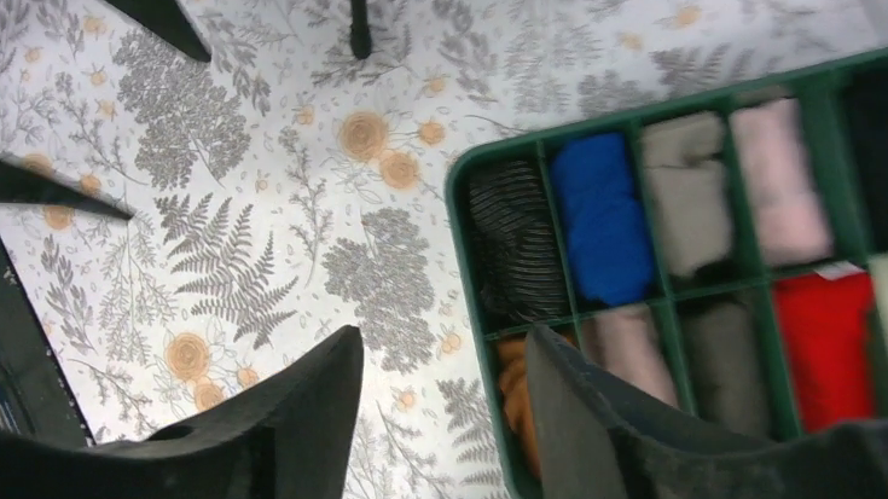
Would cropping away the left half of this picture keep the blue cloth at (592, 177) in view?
yes

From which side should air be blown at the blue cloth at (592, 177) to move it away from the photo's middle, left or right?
left

